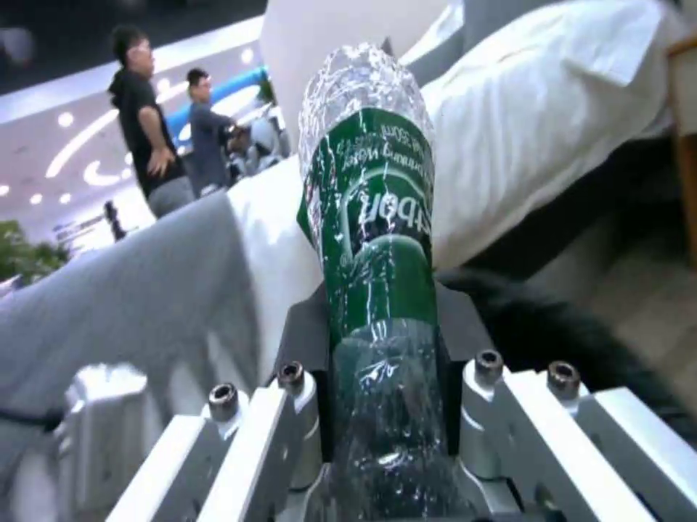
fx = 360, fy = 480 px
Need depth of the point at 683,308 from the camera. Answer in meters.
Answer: I'd estimate 0.825 meters.
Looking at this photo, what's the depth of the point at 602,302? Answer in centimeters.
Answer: 96.6 centimeters or so.
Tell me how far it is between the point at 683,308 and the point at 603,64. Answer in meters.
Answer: Close to 0.474 meters.
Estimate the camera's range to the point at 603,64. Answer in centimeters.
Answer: It's 71.9 centimeters away.
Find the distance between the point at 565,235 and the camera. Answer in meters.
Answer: The depth is 0.851 meters.
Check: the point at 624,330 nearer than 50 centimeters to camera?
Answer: No.
